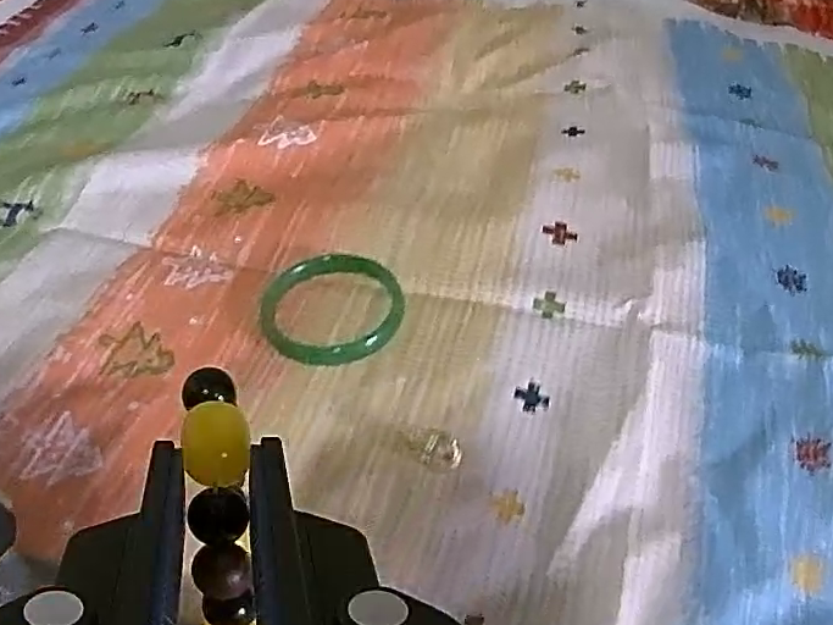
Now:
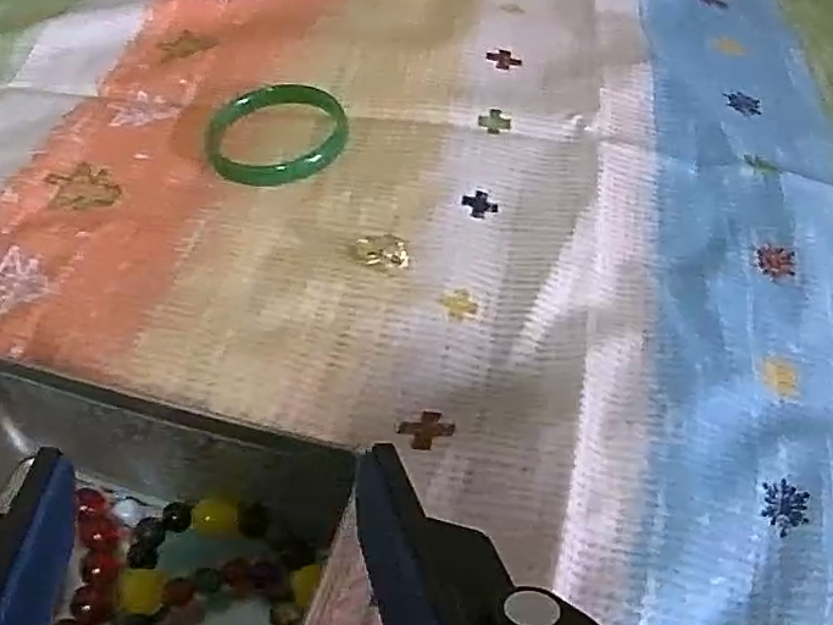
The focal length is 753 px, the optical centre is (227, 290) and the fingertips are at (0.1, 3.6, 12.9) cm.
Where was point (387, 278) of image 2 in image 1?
[438, 476]
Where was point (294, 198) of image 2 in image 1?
[348, 382]
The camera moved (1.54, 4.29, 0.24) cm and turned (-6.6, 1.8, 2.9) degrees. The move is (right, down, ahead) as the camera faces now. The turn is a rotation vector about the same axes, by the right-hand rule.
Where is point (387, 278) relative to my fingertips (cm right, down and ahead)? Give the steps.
In image 1: (438, 476)
Lens distortion: too large to triangulate
Depth ≈ 30.6 cm
Right of the camera = (x - centre x) × depth / focal length = (387 - 227) × 30.6 / 753 = 6.5 cm
Down from the camera = (y - centre y) × depth / focal length = (278 - 290) × 30.6 / 753 = -0.5 cm
Offset = (right, down, depth) - fingertips = (6.5, -0.5, 30.6) - (0.1, 3.6, 12.9) = (6.4, -4.1, 17.7) cm
Is that point where the fingertips would close? no
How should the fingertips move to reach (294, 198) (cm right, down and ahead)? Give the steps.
In image 1: (348, 382)
Lens distortion: small
Without the rotation = (348, 382) rotated by (6.6, -1.8, -2.9) degrees = (325, 289)
Parallax in y = 289 - 198 = 91 px
Pixels from centre = 289 - 290 = -1 px
Depth = (focal length × move down - pixels from centre × move ahead) / parallax = (753 × 4.29 - (-1) × 0.24) / 91 = (3230.37 - (-0.24)) / 91 = 3230.61 / 91 = 35.5 cm
Right of the camera = (x - centre x) × depth / focal length = (294 - 227) × 35.5 / 753 = 3.2 cm
Down from the camera = (y - centre y) × depth / focal length = (198 - 290) × 35.5 / 753 = -4.3 cm
Offset = (right, down, depth) - fingertips = (3.2, -4.3, 35.5) - (0.1, 3.6, 12.9) = (3.1, -7.9, 22.6) cm
Is that point where the fingertips would close? no
